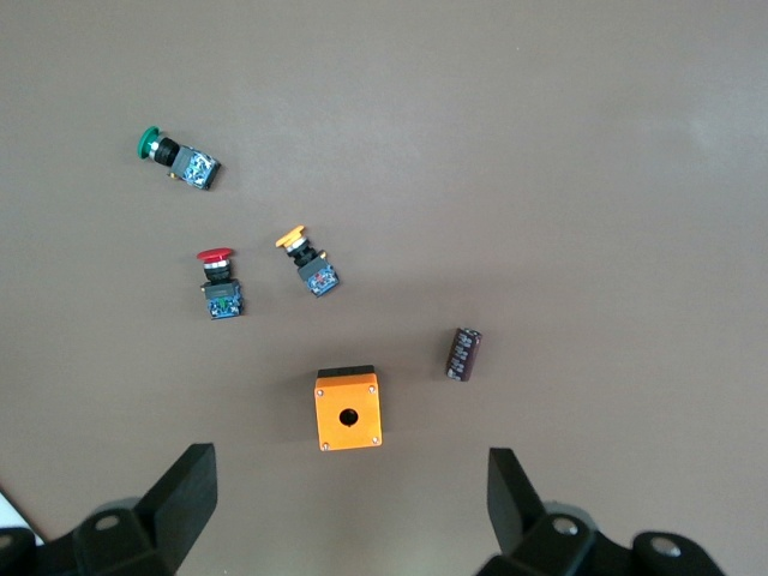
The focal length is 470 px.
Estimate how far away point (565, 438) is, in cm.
62.8
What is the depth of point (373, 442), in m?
0.538
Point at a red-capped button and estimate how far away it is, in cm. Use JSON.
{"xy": [214, 255], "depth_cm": 52.2}
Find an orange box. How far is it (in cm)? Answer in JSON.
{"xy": [348, 411], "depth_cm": 54.4}
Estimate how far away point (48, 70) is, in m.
0.495
